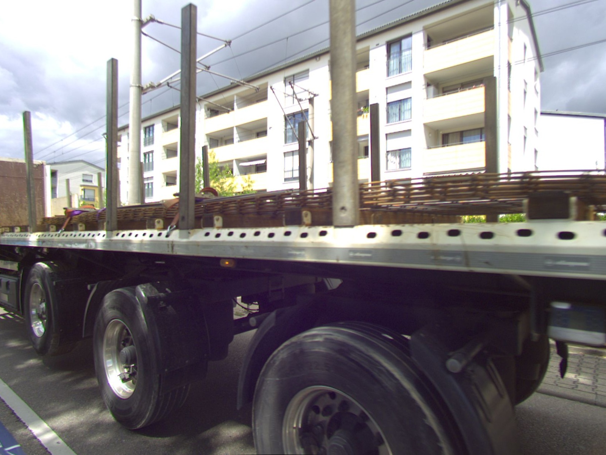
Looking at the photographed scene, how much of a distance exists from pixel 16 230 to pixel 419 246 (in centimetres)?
598

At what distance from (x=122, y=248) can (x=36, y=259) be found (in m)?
3.72

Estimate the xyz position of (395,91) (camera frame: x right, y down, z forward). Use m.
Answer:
(0.31, -0.45, 1.30)

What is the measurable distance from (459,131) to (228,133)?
120 centimetres

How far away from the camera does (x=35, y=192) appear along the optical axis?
32.6 ft

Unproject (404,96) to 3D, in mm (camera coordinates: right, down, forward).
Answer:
(333, -421, 1272)

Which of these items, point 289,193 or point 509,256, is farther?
point 289,193

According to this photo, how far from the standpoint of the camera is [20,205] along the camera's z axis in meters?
9.76

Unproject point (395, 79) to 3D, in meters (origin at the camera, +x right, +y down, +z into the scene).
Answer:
(0.31, -0.49, 1.31)

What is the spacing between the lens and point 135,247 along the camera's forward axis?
2529 millimetres

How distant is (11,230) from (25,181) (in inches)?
257

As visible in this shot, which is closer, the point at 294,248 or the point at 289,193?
the point at 289,193

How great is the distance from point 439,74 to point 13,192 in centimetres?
1157

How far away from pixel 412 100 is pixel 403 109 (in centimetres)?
5

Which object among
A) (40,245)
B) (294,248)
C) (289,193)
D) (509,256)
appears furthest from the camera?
(40,245)

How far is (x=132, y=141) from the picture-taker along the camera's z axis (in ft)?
8.04

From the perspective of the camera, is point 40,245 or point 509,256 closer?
point 509,256

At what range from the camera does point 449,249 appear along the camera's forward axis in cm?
128

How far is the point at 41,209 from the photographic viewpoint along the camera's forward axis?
10.1 metres

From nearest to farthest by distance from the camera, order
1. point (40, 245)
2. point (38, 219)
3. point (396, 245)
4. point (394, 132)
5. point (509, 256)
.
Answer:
1. point (509, 256)
2. point (394, 132)
3. point (396, 245)
4. point (40, 245)
5. point (38, 219)

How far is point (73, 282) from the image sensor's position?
306 inches

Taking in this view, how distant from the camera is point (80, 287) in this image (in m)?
8.25

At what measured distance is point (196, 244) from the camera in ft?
7.68
